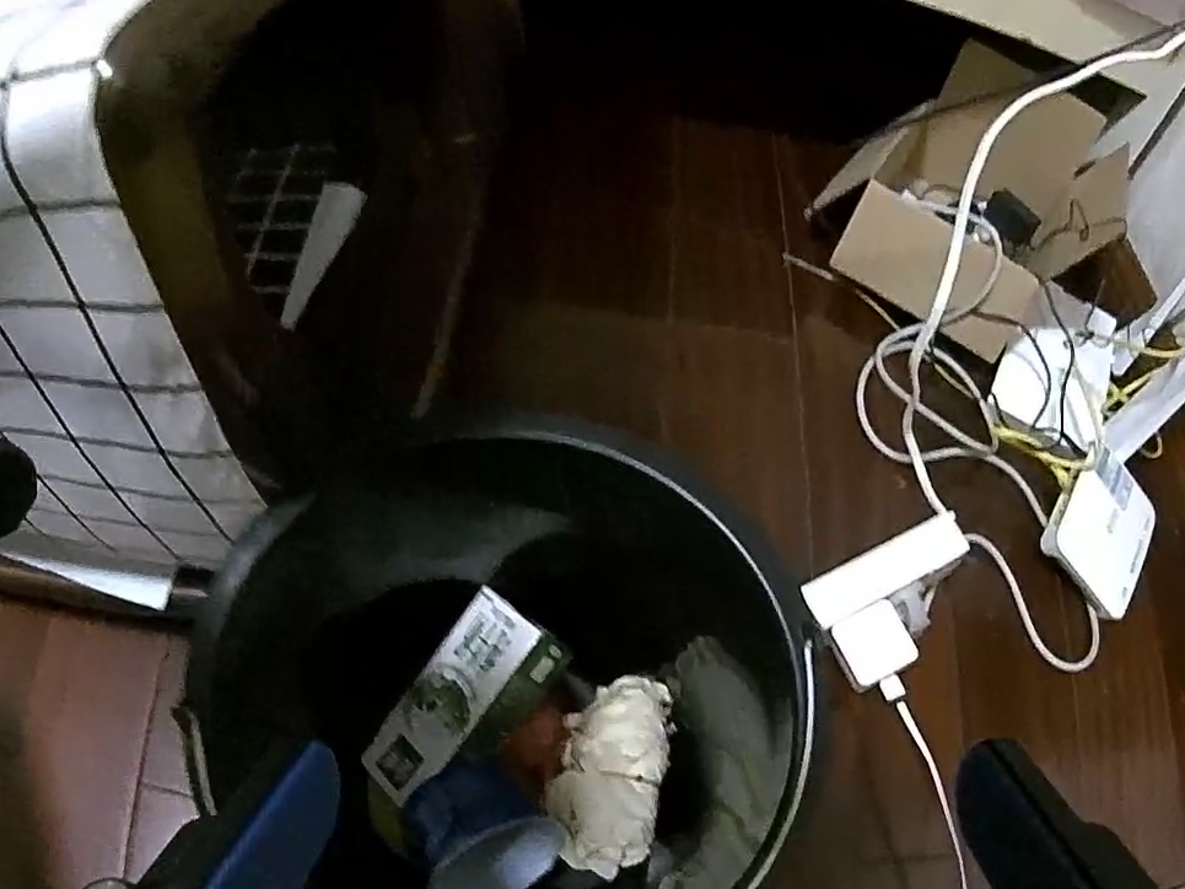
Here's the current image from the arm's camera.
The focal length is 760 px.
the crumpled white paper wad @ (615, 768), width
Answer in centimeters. Just about 5.8 cm.
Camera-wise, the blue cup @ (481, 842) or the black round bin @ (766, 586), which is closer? The nearer one is the black round bin.
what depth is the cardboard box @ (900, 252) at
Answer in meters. Depth: 0.666 m.
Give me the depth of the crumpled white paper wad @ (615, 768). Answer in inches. Around 15.7 in.
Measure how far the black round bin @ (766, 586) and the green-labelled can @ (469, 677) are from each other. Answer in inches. 7.4 in
